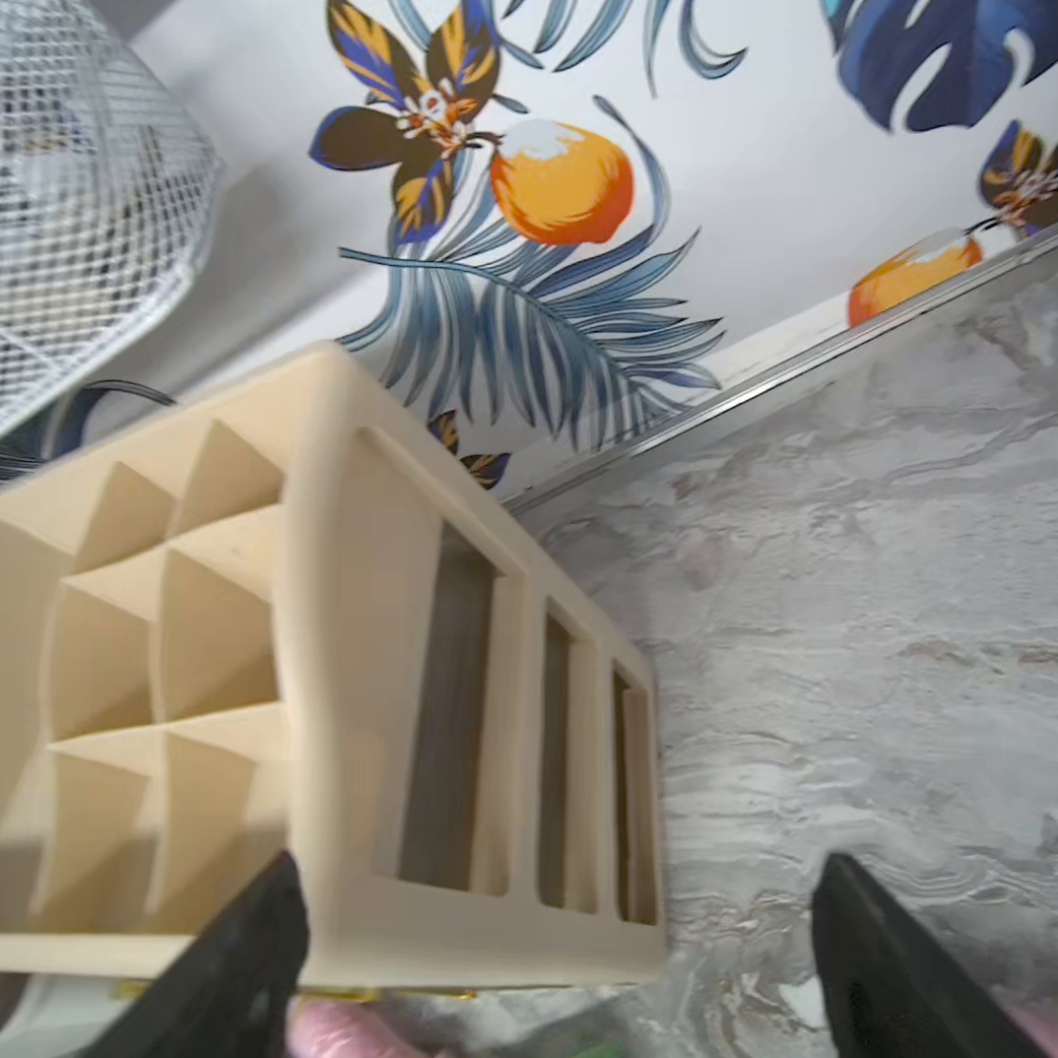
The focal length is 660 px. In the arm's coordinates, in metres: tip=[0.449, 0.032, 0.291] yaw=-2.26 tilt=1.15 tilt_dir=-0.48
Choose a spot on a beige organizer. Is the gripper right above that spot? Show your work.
Beige organizer: pixel (210, 669)
Going straight down, the gripper lands at: (830, 1000)
Error right in the picture ≈ -0.137 m
Error up in the picture ≈ 0.071 m
Picture right, in the arm's axes = (cos(yaw), sin(yaw)) = (cos(-2.26), sin(-2.26)) = (-0.636, -0.772)
Picture up, in the arm's axes = (-sin(yaw), cos(yaw)) = (0.772, -0.636)
Move = error right × picture right + error up × picture up = -0.137 × (-0.636, -0.772) + 0.071 × (0.772, -0.636) = (0.142, 0.061) m
Goal = tip + move = (0.449, 0.032) + (0.142, 0.061) = (0.591, 0.093) m
Length of the move = √(0.142² + 0.061²) = 0.155 m
Lined up (within 0.02 m)? 0.155 ≥ 0.02, so no
